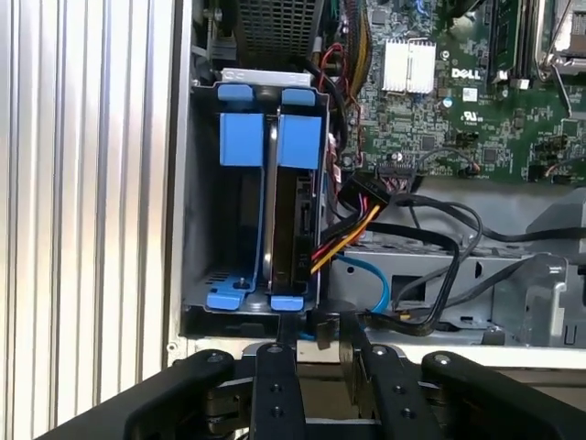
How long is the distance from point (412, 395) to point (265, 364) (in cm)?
4.2

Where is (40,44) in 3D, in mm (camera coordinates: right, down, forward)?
(-232, -165, 329)

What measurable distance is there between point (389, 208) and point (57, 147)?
0.314m

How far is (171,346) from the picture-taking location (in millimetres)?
174

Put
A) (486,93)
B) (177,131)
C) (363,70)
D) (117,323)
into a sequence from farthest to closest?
(117,323) > (486,93) > (363,70) > (177,131)

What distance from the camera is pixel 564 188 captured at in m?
0.342

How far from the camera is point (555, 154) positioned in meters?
0.326

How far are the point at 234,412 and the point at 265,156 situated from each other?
0.124 m

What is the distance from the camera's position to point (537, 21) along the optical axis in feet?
1.048

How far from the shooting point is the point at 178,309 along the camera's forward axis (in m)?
0.176

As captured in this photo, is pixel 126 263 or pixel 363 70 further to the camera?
pixel 126 263

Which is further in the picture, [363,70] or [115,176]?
[115,176]

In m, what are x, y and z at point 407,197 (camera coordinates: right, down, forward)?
(0.100, -0.024, 0.317)

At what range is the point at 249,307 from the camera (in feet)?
0.626

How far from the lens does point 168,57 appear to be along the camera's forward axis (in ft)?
1.095

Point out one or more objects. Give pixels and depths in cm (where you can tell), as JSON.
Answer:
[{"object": "nearby cables", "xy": [352, 225]}, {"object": "disk", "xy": [295, 230], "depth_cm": 18.8}]

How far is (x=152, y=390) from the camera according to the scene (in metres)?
0.093

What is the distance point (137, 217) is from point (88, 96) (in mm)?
121
